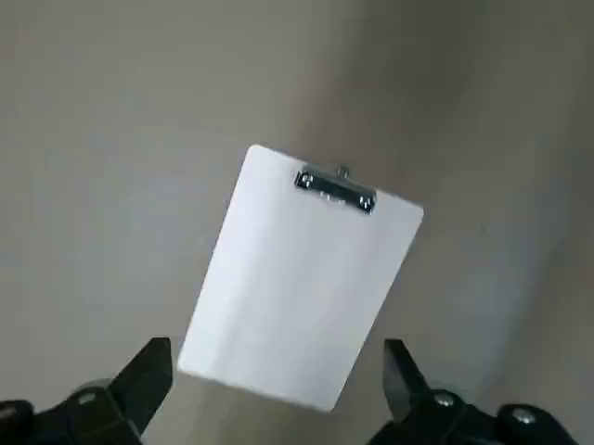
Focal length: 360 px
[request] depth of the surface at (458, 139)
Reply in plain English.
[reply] The surface at (458, 139) has a depth from the camera of 41.6 cm.
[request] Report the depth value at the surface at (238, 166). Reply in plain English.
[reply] The distance from the camera to the surface at (238, 166) comes out to 40.9 cm.
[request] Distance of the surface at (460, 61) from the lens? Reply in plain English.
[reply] The distance from the camera to the surface at (460, 61) comes out to 39.5 cm.
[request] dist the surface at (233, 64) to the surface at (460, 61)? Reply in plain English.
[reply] The estimated distance from the surface at (460, 61) to the surface at (233, 64) is 25.0 cm.
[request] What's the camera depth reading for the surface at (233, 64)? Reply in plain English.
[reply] Relative to the camera, the surface at (233, 64) sits at a depth of 38.3 cm.
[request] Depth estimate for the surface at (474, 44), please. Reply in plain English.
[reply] The surface at (474, 44) is at a depth of 39.2 cm.
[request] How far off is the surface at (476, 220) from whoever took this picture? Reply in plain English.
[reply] The camera is separated from the surface at (476, 220) by 44.0 cm.
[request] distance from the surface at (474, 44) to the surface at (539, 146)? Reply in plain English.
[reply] The actual distance between the surface at (474, 44) and the surface at (539, 146) is close to 14.4 cm.
